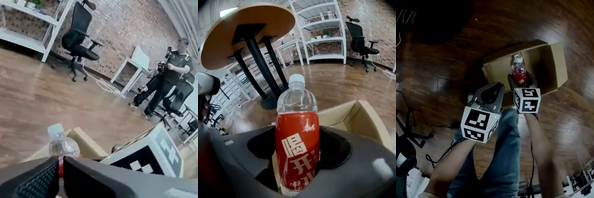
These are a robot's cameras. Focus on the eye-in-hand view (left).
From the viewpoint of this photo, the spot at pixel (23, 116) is 2 feet away.
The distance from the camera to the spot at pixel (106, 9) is 7 feet.
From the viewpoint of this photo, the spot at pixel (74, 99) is 4 feet away.
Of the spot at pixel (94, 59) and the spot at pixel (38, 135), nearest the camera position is the spot at pixel (38, 135).
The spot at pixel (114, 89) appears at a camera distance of 9 feet.
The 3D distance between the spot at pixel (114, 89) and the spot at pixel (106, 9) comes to 5 feet.
